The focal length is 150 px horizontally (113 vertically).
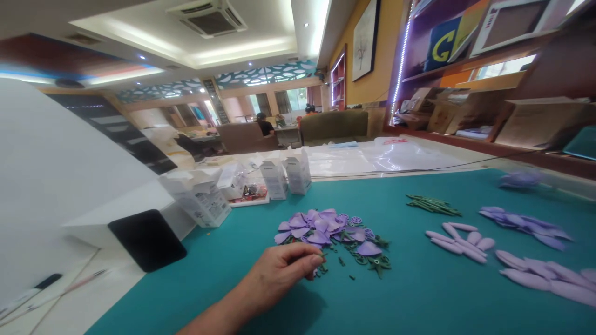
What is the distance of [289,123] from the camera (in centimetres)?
425.0

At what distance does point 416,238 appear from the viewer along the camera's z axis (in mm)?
326

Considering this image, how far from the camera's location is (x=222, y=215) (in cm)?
46.8

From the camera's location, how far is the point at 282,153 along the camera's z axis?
1.714ft

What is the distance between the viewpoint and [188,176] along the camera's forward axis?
1.394 ft

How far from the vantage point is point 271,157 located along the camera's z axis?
51.7 cm

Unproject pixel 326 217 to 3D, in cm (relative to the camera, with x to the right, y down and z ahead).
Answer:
(8.1, 18.1, 40.0)

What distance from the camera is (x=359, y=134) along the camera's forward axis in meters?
1.609

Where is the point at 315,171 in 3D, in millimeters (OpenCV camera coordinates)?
(99, 26, 786)

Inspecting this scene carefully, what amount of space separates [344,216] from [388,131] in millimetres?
1404

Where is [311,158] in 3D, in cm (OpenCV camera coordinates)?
(9.4, -8.7, 97.1)

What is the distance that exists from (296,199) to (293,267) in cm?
34.2

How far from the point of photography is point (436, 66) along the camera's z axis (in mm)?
866

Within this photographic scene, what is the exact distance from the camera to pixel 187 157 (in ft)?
3.216

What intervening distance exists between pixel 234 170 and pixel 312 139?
4.109 feet

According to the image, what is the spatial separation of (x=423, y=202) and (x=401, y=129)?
110.8 cm
